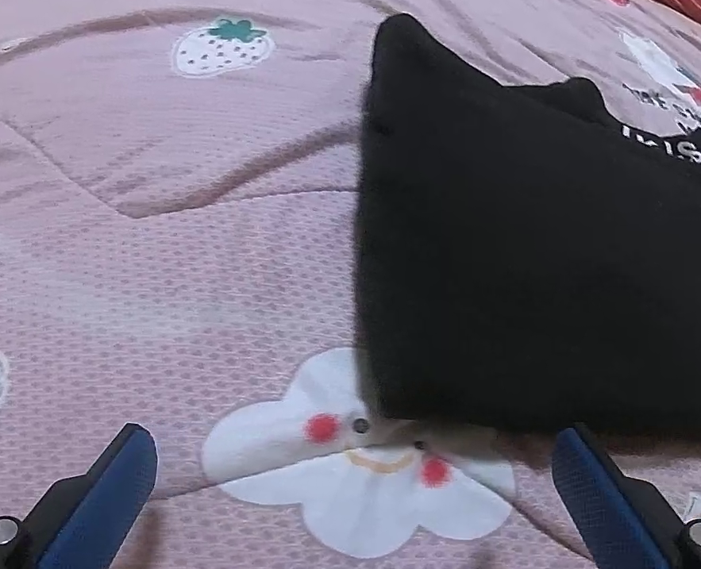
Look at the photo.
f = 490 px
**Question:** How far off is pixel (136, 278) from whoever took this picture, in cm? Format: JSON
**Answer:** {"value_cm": 17.0}

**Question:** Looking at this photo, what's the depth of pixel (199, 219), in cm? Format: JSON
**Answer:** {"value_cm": 19.1}

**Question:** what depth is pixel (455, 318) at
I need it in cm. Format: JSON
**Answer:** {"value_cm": 16.3}

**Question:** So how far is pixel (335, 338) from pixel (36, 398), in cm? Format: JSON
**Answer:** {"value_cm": 10.7}

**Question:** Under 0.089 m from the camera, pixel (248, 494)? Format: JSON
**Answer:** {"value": false}

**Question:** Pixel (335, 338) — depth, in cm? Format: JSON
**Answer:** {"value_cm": 16.9}

